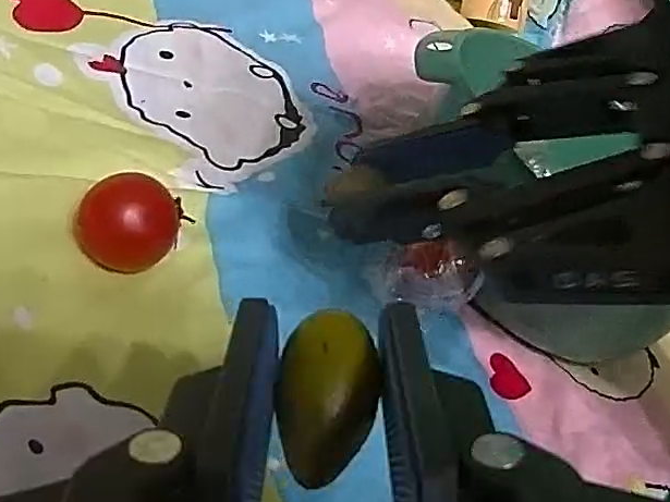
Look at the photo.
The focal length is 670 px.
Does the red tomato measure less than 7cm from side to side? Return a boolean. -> True
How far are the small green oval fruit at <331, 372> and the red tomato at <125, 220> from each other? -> Around 11.7cm.
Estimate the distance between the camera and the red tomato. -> Around 20.1cm.
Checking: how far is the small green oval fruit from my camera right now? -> Around 10.5cm.
